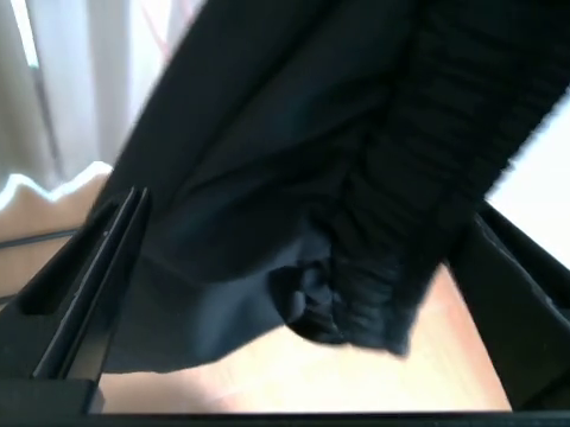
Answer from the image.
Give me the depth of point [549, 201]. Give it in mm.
1330 millimeters
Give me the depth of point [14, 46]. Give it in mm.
724 millimeters
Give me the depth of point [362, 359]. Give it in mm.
1377 millimeters
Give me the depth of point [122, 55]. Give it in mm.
874 millimeters
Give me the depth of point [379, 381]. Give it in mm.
1372 millimeters
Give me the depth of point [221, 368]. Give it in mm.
1192 millimeters
